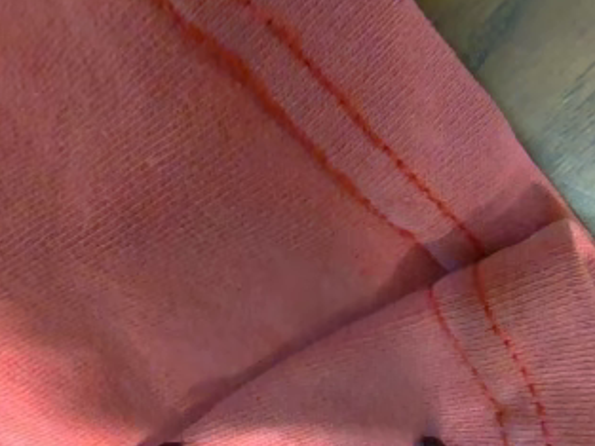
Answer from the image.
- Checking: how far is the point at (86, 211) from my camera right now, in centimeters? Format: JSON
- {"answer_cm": 8.7}
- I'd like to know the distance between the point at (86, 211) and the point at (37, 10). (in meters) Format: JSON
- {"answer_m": 0.027}
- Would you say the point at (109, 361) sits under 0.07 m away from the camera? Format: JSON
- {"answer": false}
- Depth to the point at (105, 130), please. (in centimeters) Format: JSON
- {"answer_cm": 8.3}
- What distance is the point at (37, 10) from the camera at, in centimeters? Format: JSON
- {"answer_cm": 7.9}
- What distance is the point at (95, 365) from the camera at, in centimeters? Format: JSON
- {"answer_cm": 9.6}
